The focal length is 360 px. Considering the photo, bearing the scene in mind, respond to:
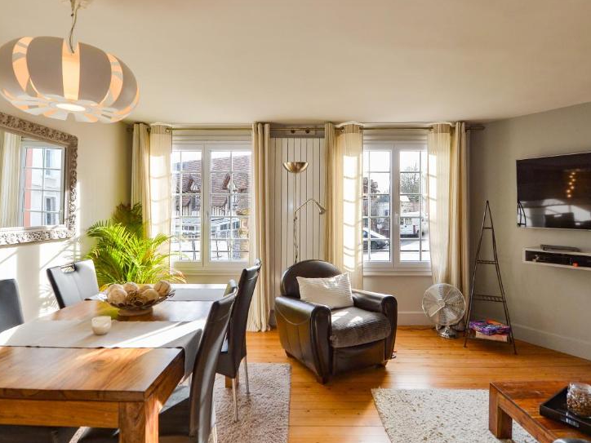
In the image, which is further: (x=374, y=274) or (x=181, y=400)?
(x=374, y=274)

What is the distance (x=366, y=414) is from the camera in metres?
2.54

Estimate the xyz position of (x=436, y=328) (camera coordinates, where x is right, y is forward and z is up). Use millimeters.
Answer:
(1635, 4206, -1237)

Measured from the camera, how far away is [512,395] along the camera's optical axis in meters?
2.14

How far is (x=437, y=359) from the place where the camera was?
3466 millimetres

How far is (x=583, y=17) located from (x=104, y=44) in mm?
2828

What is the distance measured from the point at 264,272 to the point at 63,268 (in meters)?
2.17

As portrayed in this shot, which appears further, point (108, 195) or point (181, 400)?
point (108, 195)

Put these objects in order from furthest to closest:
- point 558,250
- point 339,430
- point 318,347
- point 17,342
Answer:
1. point 558,250
2. point 318,347
3. point 339,430
4. point 17,342

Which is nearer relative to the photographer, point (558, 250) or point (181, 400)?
point (181, 400)

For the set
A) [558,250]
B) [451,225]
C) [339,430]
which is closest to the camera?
[339,430]

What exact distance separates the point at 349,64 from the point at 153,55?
1391 millimetres

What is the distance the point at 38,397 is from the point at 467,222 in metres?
4.18

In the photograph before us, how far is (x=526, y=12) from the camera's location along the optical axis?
1.88 m

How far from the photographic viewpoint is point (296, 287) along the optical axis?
3505 millimetres

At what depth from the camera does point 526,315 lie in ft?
13.0

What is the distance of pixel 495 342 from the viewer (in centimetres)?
396

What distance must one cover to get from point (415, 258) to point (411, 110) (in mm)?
1825

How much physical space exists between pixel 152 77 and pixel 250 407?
264 centimetres

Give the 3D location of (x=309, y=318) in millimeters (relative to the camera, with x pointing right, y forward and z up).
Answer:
(114, 2885, -773)

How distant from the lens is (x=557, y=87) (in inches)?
119

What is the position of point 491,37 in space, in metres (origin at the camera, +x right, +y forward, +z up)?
(1.20, 2.16, 1.13)

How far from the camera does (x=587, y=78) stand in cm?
282
